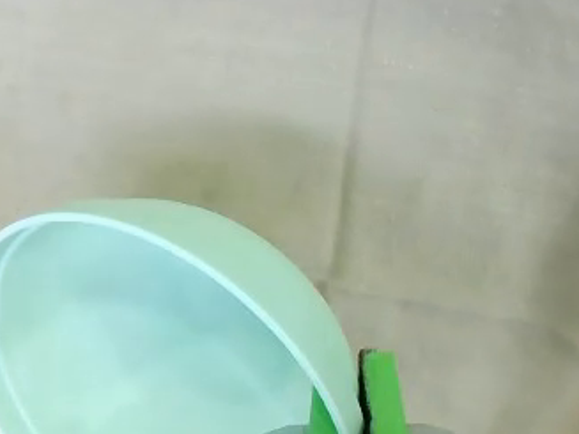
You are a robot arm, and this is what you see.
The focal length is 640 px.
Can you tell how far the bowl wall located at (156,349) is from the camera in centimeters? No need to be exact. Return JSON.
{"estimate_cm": 17}
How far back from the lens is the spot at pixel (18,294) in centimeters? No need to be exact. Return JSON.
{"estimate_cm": 16}
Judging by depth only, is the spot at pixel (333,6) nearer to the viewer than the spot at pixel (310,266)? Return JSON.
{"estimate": true}
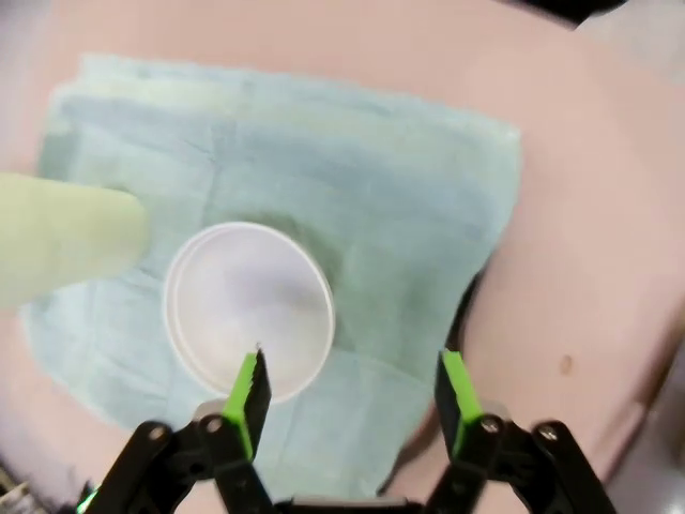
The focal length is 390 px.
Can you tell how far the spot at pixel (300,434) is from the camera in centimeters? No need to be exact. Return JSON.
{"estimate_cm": 28}
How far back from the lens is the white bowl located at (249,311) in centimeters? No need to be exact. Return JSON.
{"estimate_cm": 27}
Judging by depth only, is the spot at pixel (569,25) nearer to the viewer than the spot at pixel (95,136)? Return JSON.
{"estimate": true}
